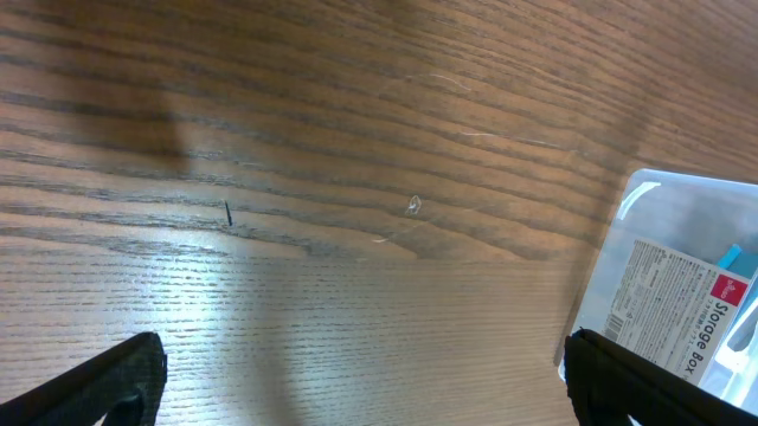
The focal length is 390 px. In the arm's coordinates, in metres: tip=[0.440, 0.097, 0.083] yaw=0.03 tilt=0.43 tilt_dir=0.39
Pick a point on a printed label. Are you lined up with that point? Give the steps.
Printed label: pixel (678, 297)
Spot straight below the gripper: (299, 229)
Error right in the image ≈ 0.192 m
Error up in the image ≈ -0.045 m
Image right, in the arm's axes = (cos(yaw), sin(yaw)) = (cos(0.03), sin(0.03)) = (1.000, 0.030)
Image up, in the arm's axes = (-sin(yaw), cos(yaw)) = (-0.030, 1.000)
Move = error right · image right + error up · image up = 0.192 · (1.000, 0.030) + (-0.045) · (-0.030, 1.000) = (0.193, -0.039) m
New position = tip + move = (0.440, 0.097) + (0.193, -0.039) = (0.633, 0.058) m
Length of the move = √(0.193² + (-0.039)²) = 0.197 m
Lined up (within 0.02 m)? 0.197 ≥ 0.02, so no
